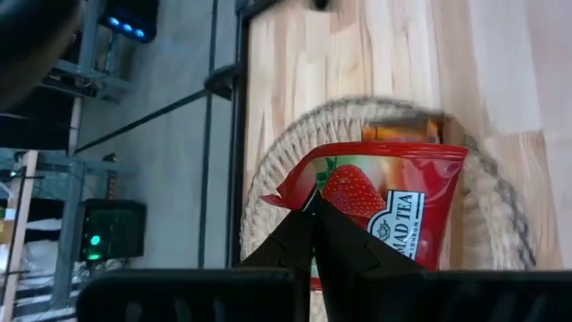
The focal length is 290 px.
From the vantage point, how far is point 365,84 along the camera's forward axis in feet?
1.223

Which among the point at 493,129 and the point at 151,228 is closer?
the point at 493,129

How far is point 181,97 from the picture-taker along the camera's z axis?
2401mm

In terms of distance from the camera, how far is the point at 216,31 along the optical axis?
7.258 feet

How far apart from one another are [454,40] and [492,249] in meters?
0.216

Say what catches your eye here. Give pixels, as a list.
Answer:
- red strawberry tea sachet [385, 194]

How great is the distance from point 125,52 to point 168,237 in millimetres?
2370

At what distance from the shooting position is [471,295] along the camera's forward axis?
0.116 feet

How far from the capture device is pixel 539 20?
0.263 m

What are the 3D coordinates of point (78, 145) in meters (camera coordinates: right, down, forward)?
(-2.906, -0.256, 3.982)

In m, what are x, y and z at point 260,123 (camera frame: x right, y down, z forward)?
(-0.046, -0.068, 0.496)

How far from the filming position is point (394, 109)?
0.339m

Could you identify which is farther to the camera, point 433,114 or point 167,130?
point 167,130

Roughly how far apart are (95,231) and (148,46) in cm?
194.7

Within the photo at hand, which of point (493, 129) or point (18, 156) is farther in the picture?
point (18, 156)

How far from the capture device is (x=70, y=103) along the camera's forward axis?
3525mm

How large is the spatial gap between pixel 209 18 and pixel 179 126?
2.967 feet

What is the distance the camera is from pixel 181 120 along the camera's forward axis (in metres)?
2.325
